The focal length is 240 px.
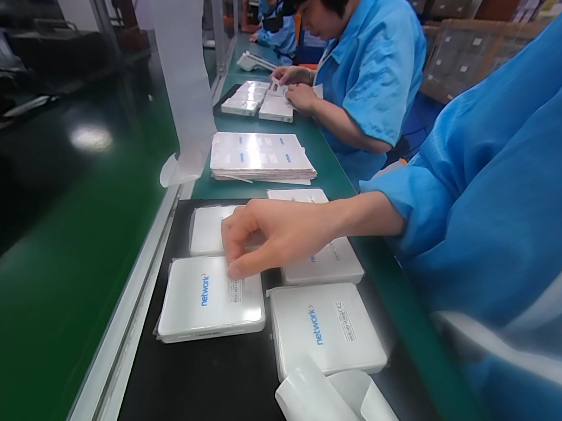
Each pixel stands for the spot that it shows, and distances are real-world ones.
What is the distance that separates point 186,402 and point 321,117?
618mm

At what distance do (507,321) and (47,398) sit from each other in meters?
0.914

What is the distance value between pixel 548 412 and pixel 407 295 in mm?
145

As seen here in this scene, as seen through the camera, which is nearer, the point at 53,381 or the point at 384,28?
the point at 384,28

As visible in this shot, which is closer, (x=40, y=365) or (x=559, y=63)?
(x=559, y=63)

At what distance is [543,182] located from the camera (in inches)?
6.58

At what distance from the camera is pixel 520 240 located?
180 millimetres

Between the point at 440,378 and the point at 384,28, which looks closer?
the point at 440,378

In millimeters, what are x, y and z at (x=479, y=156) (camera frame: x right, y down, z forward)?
(186, -51, 223)

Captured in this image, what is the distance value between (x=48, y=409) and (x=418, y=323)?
2.746 ft

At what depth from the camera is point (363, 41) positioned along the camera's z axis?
556 mm

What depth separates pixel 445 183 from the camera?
285mm

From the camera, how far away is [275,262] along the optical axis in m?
0.213

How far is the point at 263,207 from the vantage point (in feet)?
0.757

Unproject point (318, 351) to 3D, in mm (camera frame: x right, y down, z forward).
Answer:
(33, 122, 206)

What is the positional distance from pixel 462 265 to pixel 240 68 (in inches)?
49.81

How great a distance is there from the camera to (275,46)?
2.143 metres

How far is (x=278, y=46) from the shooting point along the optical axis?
2.151 metres

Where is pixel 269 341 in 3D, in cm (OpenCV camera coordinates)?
(-1.1, 12.4, 22.6)

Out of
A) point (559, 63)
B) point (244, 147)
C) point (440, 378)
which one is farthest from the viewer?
point (244, 147)

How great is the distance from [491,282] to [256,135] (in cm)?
47.9

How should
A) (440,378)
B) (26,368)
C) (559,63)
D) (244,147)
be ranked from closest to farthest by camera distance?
1. (559,63)
2. (440,378)
3. (244,147)
4. (26,368)

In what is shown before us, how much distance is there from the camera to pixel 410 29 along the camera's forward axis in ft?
1.779
